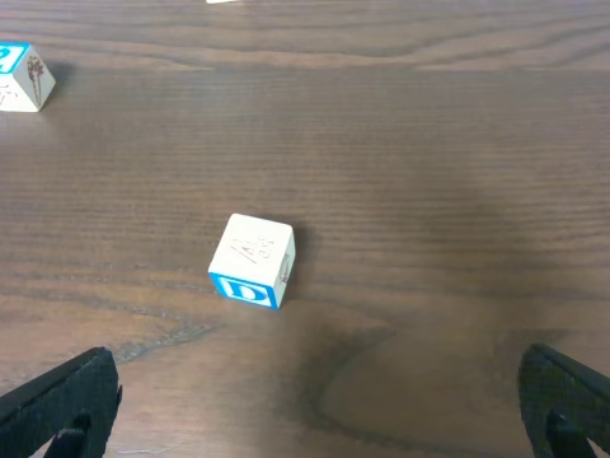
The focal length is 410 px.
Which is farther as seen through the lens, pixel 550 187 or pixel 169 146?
pixel 169 146

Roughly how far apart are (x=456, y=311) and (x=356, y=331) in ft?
0.161

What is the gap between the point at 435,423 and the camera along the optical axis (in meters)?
0.170

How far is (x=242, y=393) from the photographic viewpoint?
179mm

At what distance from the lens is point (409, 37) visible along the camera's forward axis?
11.77 inches

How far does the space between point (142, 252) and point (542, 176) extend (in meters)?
0.224

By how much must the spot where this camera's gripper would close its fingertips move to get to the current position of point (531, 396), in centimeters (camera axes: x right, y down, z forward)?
(4.7, 0.1, -0.8)

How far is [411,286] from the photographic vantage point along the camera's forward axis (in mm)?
201

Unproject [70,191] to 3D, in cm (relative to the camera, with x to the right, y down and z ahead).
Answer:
(-13.5, -2.2, 23.7)

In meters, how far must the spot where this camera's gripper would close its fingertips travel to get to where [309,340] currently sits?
0.096

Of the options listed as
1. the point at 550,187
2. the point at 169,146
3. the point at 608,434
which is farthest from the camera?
the point at 169,146

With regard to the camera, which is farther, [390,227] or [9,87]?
[9,87]

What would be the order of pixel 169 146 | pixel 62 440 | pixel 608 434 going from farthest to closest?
pixel 169 146 → pixel 62 440 → pixel 608 434

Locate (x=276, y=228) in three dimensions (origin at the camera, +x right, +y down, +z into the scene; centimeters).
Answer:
(-1.3, 0.0, 18.5)

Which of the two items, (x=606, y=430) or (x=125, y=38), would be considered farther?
(x=125, y=38)

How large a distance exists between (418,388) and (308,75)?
20.7cm

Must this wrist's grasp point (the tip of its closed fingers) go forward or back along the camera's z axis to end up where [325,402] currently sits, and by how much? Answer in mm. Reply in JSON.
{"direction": "forward", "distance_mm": 81}

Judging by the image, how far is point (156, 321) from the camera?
0.645ft

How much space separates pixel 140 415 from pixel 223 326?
0.050 meters

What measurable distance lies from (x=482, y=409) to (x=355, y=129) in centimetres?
16.6

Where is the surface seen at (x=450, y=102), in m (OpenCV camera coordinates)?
(0.094, -0.082, 0.264)

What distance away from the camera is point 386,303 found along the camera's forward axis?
0.646 feet

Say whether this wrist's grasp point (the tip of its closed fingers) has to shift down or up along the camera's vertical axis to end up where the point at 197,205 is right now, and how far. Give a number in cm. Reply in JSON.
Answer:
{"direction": "up", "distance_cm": 4.7}

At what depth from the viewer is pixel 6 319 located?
19.9cm

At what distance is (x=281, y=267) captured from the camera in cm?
17.8

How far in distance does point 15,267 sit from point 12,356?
0.156 ft

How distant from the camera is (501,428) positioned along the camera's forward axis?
6.61 inches
